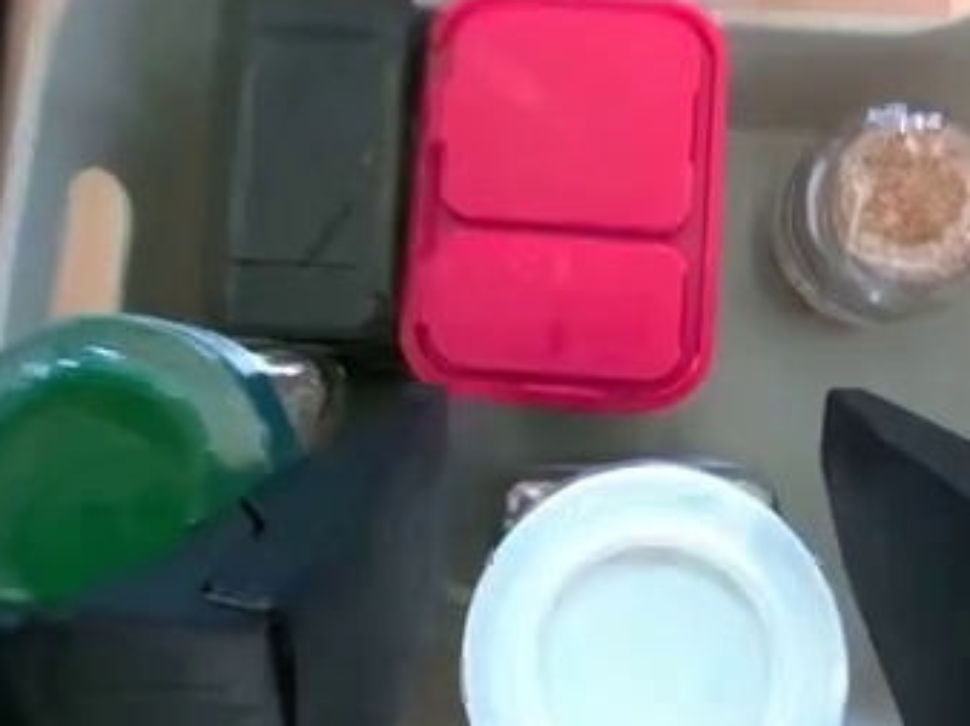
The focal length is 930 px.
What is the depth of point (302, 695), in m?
0.063
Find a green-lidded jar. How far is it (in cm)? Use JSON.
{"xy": [81, 454], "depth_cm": 11.0}
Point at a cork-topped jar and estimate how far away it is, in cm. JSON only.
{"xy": [893, 210], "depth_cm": 16.6}
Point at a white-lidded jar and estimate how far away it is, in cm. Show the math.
Location: (632, 618)
Edges: (466, 616), (842, 616)
Span in the image = 842 - 466 = 376 px
Actual span ≈ 4.3 cm
Depth = focal length * actual span / span in the image = 930 * 4.3 / 376 = 10.6 cm
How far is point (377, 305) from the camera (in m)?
0.141
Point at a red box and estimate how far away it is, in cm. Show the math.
Location: (563, 185)
Edges: (412, 186), (721, 210)
Span in the image = sqrt((721 - 412)^2 + (210 - 186)^2) = 310 px
Actual span ≈ 4.7 cm
Depth = focal length * actual span / span in the image = 930 * 4.7 / 310 = 14.1 cm
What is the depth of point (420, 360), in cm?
14.1
